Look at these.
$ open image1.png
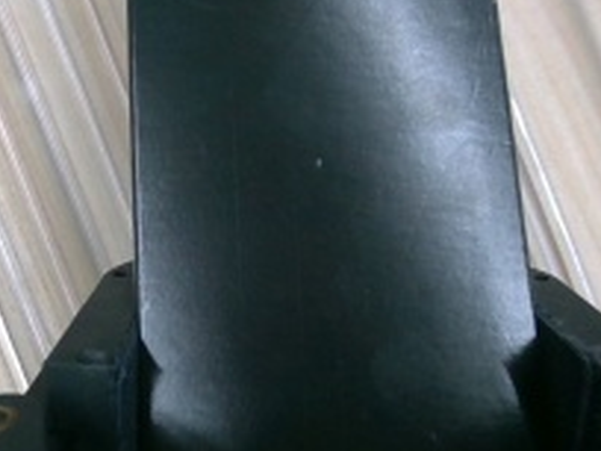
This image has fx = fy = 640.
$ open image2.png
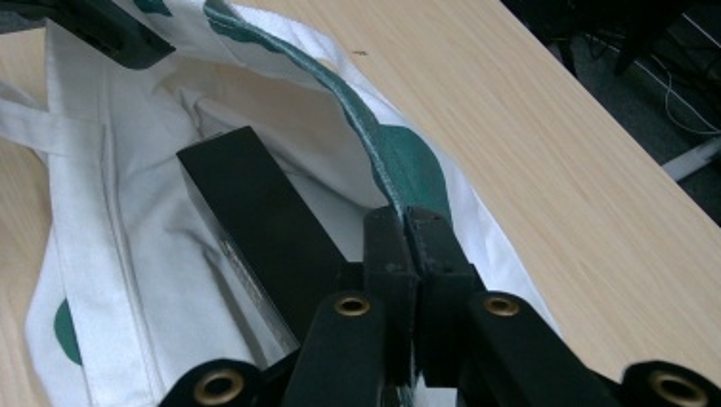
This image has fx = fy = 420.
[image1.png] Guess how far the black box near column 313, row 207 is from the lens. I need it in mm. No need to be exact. 82
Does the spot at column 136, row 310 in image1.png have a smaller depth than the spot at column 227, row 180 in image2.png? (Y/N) Y
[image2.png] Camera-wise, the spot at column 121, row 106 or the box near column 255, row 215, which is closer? box near column 255, row 215
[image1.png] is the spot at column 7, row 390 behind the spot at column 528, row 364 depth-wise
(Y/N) Y
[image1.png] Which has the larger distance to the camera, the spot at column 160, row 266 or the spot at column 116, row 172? spot at column 116, row 172
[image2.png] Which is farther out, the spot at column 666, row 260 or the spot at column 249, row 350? spot at column 666, row 260
